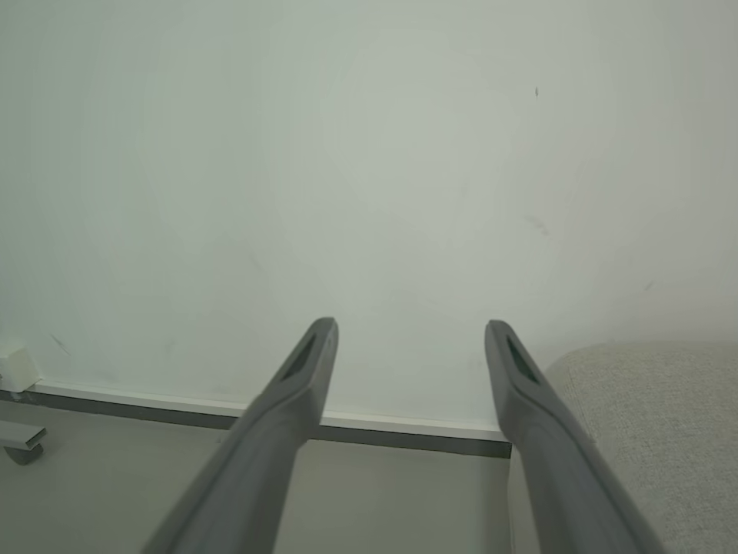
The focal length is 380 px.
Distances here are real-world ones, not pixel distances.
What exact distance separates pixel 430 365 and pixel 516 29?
47.1 centimetres

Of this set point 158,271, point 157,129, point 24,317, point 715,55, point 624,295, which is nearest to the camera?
point 715,55

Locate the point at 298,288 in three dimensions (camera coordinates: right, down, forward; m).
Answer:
(-0.114, 0.019, 0.615)

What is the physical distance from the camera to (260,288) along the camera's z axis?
632mm

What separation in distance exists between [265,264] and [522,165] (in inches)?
15.89

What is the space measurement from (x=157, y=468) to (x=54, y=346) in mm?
341

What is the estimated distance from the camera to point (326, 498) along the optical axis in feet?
1.996

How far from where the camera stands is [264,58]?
1.646 feet

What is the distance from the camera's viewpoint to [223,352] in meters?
0.703

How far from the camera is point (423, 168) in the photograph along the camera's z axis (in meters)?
0.499

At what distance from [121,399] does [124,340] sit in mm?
153

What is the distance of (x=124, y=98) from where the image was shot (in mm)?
569

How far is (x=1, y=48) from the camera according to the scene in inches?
23.14

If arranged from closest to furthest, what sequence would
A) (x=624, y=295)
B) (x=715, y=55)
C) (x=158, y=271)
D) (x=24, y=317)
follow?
(x=715, y=55) → (x=624, y=295) → (x=158, y=271) → (x=24, y=317)

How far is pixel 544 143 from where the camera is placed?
0.450 meters

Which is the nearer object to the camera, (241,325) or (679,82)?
(679,82)

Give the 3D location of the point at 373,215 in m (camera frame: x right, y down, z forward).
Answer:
(0.004, -0.086, 0.540)

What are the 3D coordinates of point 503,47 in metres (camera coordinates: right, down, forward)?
(0.152, -0.262, 0.428)

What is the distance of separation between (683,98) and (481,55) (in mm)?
237

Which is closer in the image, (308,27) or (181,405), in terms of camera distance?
(308,27)

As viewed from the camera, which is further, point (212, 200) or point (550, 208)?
point (212, 200)

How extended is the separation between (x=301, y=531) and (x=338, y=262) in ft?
1.381

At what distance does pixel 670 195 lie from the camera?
16.90 inches
